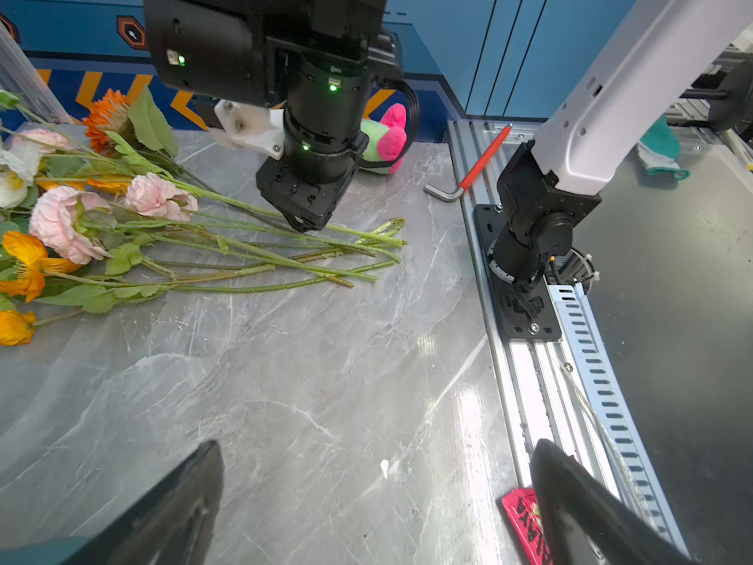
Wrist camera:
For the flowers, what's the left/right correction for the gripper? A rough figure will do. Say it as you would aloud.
Twenty-seven centimetres to the left.
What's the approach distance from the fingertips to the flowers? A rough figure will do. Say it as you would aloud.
Thirty-three centimetres.
